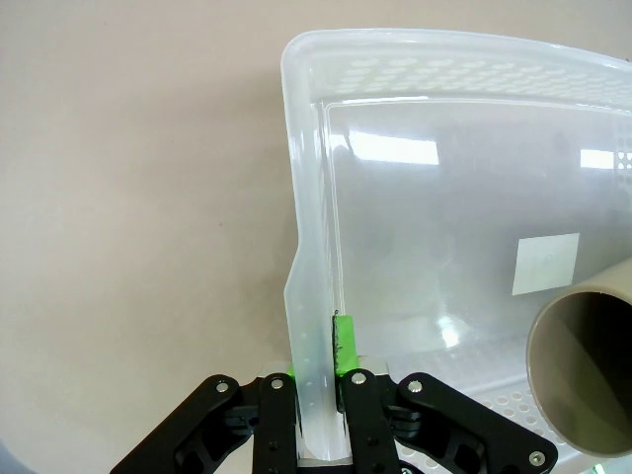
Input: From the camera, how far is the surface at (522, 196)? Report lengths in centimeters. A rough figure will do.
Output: 18 cm
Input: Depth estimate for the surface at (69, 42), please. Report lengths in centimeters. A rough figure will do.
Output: 16 cm
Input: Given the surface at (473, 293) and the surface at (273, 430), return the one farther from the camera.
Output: The surface at (473, 293)
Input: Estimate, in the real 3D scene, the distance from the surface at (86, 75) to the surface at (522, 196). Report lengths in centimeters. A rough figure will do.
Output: 26 cm
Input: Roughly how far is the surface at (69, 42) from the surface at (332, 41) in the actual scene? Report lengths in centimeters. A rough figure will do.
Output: 18 cm
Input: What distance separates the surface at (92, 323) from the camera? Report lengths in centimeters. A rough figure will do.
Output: 21 cm
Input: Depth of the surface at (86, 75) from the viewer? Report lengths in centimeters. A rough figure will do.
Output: 17 cm
